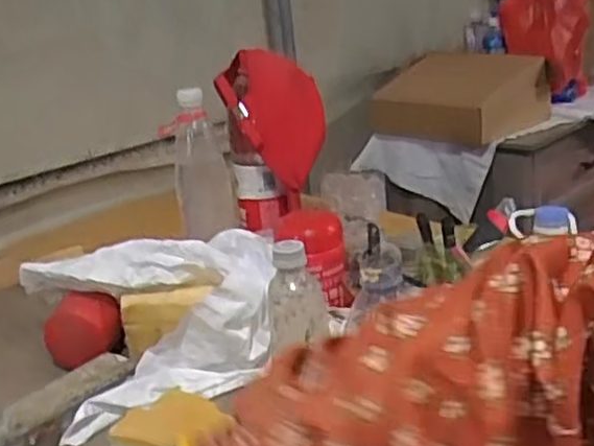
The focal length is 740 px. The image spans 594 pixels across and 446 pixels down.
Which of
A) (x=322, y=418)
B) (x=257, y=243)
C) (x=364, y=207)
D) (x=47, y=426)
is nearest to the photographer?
(x=322, y=418)

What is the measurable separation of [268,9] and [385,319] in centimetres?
124.5

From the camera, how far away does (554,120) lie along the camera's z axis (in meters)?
1.560

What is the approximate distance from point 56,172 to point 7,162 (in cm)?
8.9

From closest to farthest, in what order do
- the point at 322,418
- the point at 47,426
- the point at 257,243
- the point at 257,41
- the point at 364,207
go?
the point at 322,418 < the point at 47,426 < the point at 257,243 < the point at 364,207 < the point at 257,41

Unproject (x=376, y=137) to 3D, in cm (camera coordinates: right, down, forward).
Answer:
(17.4, -18.8, 161.7)

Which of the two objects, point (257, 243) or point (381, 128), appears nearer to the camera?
point (257, 243)

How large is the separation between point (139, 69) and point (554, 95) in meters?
0.904

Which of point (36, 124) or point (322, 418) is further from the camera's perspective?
point (36, 124)

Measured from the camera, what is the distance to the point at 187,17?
4.597 feet

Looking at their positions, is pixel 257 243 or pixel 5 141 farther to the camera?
pixel 5 141

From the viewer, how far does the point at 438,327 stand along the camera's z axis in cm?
31.4

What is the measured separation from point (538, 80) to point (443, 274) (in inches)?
34.96

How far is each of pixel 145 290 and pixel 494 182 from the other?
3.106ft

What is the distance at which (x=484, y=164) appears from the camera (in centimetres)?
148.5

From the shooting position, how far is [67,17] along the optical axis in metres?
1.294

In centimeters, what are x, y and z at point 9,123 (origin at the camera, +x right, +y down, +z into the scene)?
(-45.7, -15.8, 116.3)

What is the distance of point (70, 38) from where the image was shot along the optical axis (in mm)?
1326

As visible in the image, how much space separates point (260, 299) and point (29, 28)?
0.826 meters

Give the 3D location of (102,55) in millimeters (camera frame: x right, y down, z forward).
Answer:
(-362, -312, 1363)

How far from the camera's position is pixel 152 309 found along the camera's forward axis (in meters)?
0.784

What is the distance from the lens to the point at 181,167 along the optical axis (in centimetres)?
92.0

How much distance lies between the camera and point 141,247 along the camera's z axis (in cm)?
80.2
